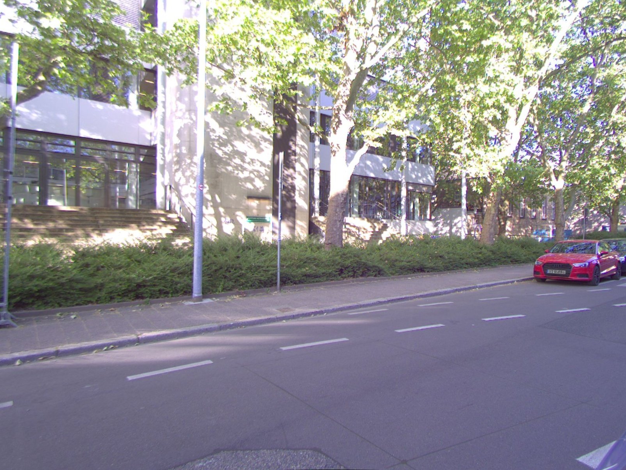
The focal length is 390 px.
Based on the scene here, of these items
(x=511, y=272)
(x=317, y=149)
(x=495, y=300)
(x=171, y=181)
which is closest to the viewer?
(x=495, y=300)

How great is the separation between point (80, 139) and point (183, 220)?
652cm

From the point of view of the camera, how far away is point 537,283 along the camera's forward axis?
1190 centimetres

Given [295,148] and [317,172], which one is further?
[317,172]

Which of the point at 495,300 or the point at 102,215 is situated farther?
the point at 102,215

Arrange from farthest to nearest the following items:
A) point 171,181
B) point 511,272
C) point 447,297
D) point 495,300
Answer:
point 171,181, point 511,272, point 447,297, point 495,300

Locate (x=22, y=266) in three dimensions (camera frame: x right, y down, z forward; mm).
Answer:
(-5183, 543, 7234)

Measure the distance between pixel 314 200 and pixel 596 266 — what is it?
1327cm

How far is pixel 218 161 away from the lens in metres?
17.0

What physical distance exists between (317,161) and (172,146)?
7644 mm

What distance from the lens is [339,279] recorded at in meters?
10.6

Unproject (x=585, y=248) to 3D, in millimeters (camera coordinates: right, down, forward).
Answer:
(8900, 441, 12289)

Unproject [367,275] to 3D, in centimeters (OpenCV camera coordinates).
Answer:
(161, 116, 1139)

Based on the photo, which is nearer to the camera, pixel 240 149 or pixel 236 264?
pixel 236 264

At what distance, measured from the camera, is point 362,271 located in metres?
11.6

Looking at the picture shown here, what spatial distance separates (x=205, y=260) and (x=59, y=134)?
43.1 feet

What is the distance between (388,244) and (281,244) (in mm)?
4433

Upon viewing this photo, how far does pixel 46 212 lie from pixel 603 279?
762 inches

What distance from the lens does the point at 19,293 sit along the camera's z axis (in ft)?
21.8

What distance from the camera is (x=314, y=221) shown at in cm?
2102

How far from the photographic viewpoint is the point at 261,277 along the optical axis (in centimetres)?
924

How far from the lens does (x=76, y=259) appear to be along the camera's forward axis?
26.4 feet

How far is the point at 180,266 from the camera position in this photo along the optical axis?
8.69 meters
